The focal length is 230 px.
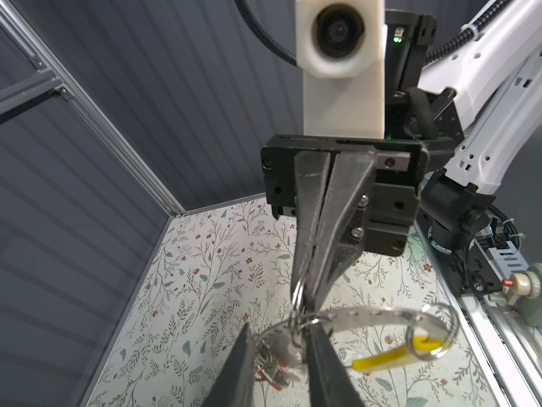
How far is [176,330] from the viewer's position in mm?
516

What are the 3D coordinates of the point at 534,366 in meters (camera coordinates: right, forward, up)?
(0.349, 0.286, -0.202)

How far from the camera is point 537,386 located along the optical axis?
274 mm

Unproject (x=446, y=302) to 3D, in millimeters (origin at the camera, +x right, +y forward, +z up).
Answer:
(292, 365, -153)

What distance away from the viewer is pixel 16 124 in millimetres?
493

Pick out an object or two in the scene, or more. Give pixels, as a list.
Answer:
- keyring [359,313]
- yellow tag [386,358]
- keys [273,366]

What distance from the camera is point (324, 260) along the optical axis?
0.325 feet

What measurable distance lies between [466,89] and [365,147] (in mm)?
158

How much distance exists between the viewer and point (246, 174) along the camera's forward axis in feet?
2.46

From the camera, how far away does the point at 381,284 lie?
42.1 cm

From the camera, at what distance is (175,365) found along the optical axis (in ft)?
1.52

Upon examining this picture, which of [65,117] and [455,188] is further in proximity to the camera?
[65,117]

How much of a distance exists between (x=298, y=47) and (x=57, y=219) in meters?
0.66

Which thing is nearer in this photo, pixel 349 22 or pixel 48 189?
pixel 349 22

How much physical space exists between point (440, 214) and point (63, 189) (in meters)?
0.78

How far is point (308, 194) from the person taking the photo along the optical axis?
0.12 meters

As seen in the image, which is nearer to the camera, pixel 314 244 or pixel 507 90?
pixel 314 244

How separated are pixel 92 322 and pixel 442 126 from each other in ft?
2.48
